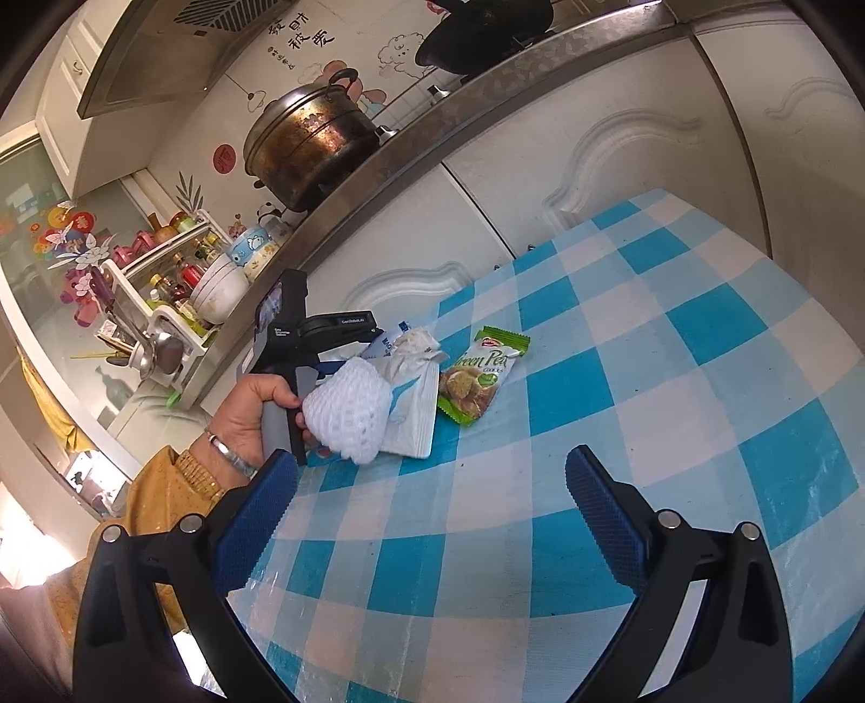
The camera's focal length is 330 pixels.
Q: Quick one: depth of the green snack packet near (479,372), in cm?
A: Somewhere near 25.7 cm.
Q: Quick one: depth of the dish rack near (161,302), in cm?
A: Somewhere near 53.2 cm.
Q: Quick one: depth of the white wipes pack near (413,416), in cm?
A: Somewhere near 25.0 cm.
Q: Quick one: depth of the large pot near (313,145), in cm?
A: Somewhere near 47.5 cm.
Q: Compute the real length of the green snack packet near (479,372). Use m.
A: Roughly 0.085 m.
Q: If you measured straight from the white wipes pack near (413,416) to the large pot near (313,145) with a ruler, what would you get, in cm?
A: It's about 51.7 cm.
